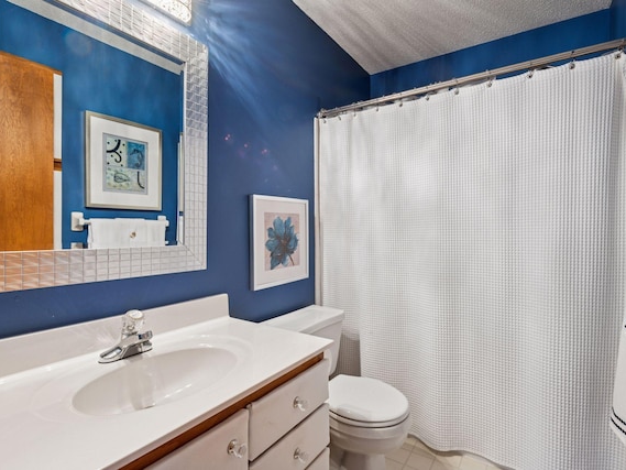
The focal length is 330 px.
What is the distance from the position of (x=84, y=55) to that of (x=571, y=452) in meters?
2.39

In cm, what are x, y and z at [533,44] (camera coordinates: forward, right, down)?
(205, 136, -117)

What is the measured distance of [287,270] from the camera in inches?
72.6

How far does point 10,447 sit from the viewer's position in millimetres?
594

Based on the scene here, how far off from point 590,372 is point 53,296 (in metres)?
2.01

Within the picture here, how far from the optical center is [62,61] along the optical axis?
987 millimetres

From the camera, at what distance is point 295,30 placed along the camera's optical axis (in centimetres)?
188

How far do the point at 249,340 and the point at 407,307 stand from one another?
1016 mm

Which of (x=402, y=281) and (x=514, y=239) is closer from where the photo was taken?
(x=514, y=239)

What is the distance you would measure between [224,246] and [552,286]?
57.2 inches

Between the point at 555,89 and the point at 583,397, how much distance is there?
1322 mm

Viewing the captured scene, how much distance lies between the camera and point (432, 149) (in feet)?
5.76

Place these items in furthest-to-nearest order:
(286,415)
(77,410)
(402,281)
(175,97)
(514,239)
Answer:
(402,281) > (514,239) > (175,97) > (286,415) > (77,410)

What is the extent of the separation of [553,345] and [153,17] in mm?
2070

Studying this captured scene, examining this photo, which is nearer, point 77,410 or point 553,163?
point 77,410

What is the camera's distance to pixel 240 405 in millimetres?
829

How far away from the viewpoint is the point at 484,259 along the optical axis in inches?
64.1

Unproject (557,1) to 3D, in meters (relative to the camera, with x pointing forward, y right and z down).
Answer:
(1.78, 1.31, -1.25)

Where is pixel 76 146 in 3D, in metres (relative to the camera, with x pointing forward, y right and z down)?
(1.01, -0.71, -0.26)

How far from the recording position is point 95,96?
105 centimetres

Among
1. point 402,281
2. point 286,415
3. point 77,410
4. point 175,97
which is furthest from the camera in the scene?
point 402,281

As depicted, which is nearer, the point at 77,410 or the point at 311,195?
the point at 77,410

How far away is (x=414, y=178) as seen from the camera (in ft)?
5.94
